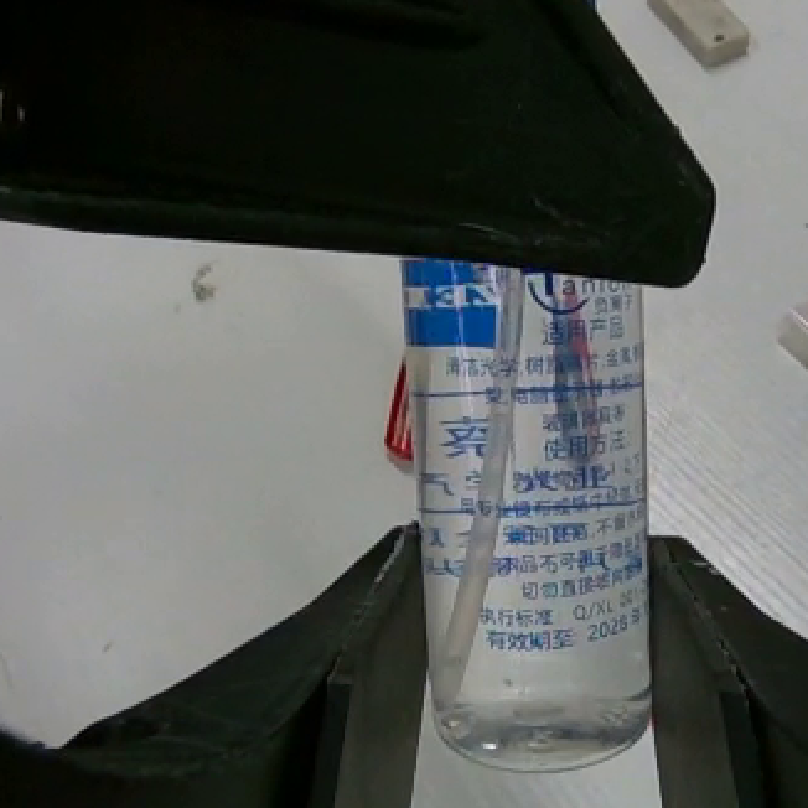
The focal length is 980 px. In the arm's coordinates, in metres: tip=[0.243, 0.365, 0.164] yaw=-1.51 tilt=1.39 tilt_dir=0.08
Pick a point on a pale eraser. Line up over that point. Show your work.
Pale eraser: at (695, 13)
Spot straight below the gripper: (534, 554)
Offset right in the image ≈ 0.050 m
Offset up in the image ≈ 0.305 m
Image right, in the arm's axes = (cos(yaw), sin(yaw)) = (cos(-1.51), sin(-1.51)) = (0.061, -0.998)
Image up, in the arm's axes = (-sin(yaw), cos(yaw)) = (0.998, 0.061)
Move = offset right × image right + offset up × image up = 0.050 × (0.061, -0.998) + 0.305 × (0.998, 0.061) = (0.307, -0.031) m
Target = tip + move = (0.243, 0.365) + (0.307, -0.031) = (0.550, 0.334) m
Distance to move = √(0.307² + (-0.031)²) = 0.309 m
Lined up before the move (within 0.02 m)? 0.309 ≥ 0.02, so no
